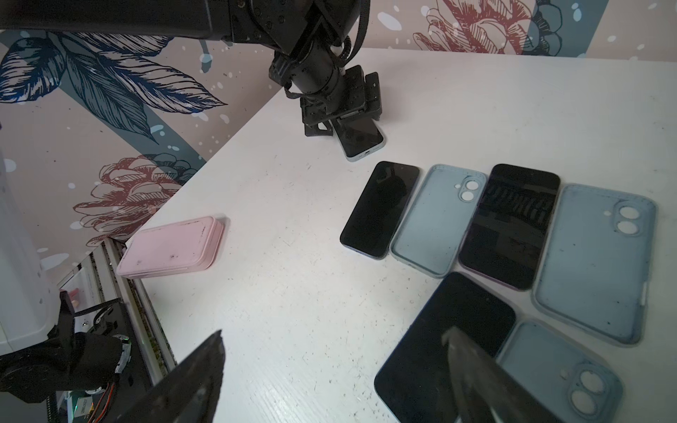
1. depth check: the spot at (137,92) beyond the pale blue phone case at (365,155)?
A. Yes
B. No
A. Yes
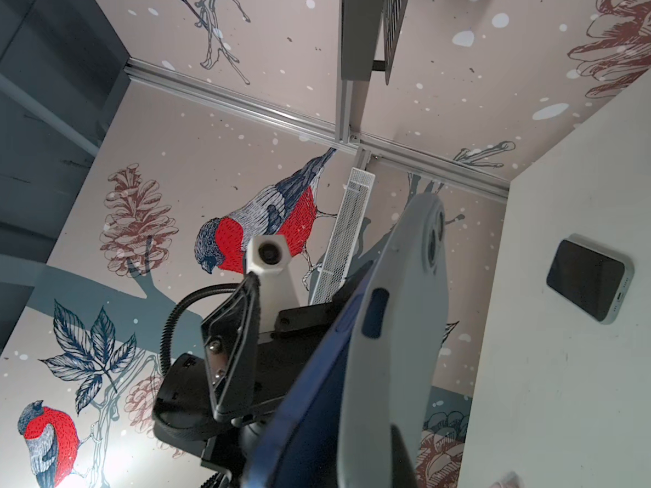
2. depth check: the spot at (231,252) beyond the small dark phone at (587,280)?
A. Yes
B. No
A. Yes
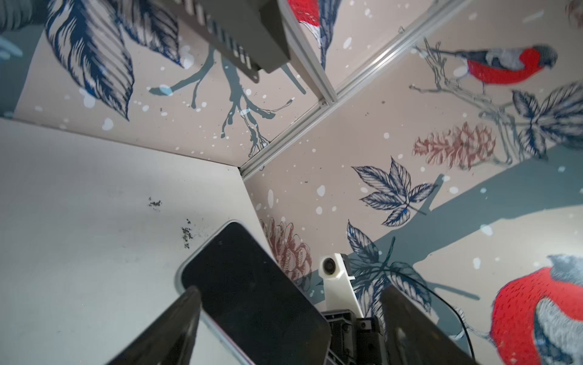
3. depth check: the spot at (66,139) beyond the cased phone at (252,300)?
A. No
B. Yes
B. Yes
